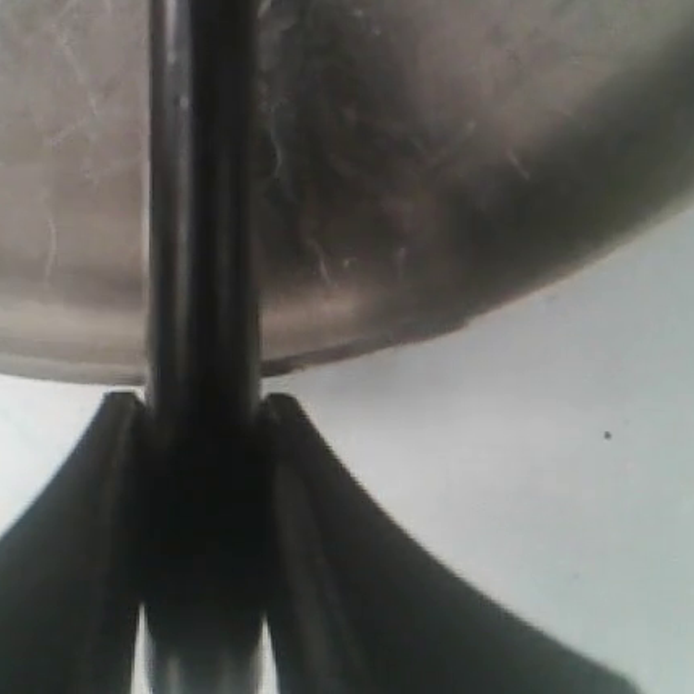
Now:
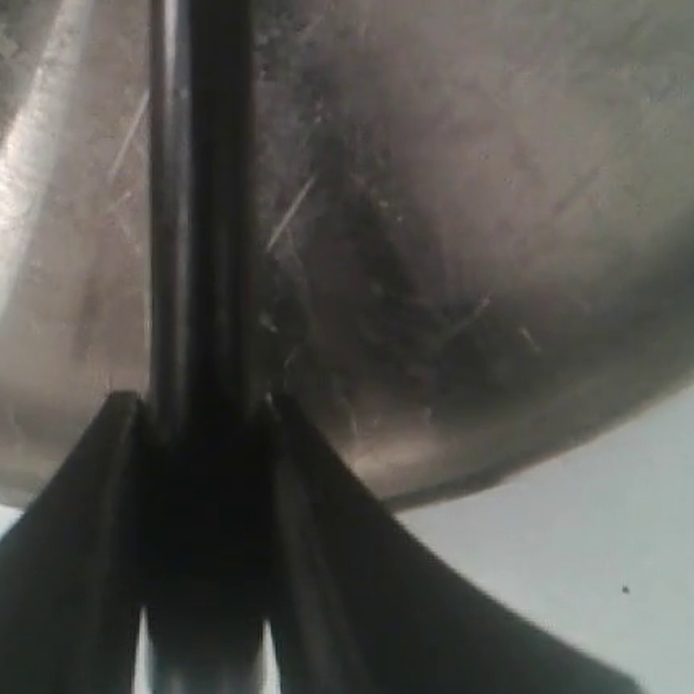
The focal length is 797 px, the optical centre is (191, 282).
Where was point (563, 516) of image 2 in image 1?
[546, 353]
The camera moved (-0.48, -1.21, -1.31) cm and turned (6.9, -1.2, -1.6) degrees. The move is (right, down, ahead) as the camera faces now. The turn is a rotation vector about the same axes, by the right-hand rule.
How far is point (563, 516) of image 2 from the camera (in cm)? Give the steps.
Same point in image 1: (546, 353)
Lens distortion: small
With the camera's turn undone = (546, 353) rotated by (-6.9, 1.2, 1.6) degrees = (570, 463)
Disparity in y = 463 − 516 = -53 px
Pixels from centre = 463 − 282 = 181 px
Depth = (focal length × move down − pixels from centre × move ahead) / disparity = (797 × (-1.21) − 181 × (-1.31)) / (-53) = (-964.37 − (-237.11)) / (-53) = -727.26 / (-53) = 13.7 cm
